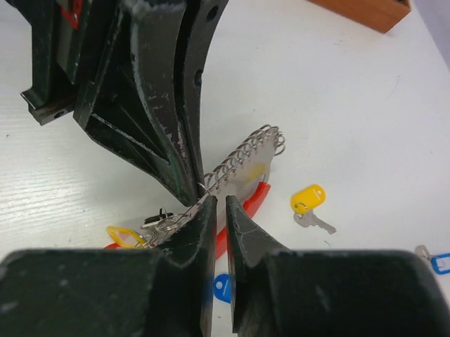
The yellow tag seen at <119, 234> appears at a camera distance of 223 millimetres.
The yellow-tagged key seen at <304, 201> is approximately 22 millimetres in width.
Between the small blue-tagged key seen at <222, 287> and the yellow-tagged key seen at <304, 201>, the one that comes first in depth is the small blue-tagged key.
